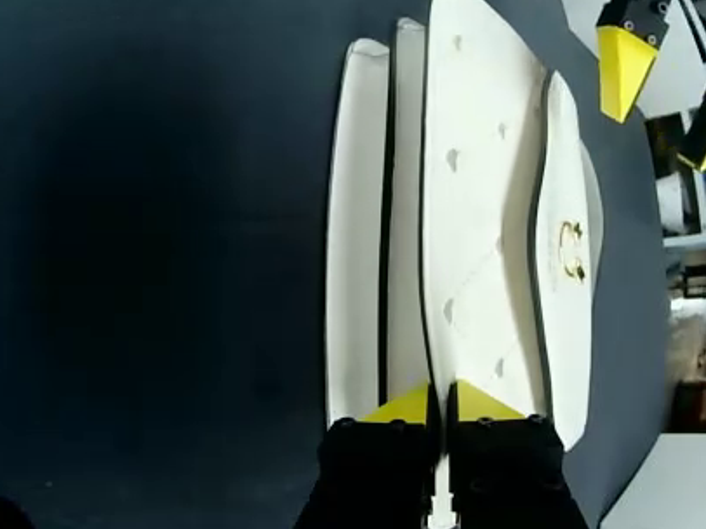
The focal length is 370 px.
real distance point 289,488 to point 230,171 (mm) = 122
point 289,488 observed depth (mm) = 128
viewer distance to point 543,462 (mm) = 65
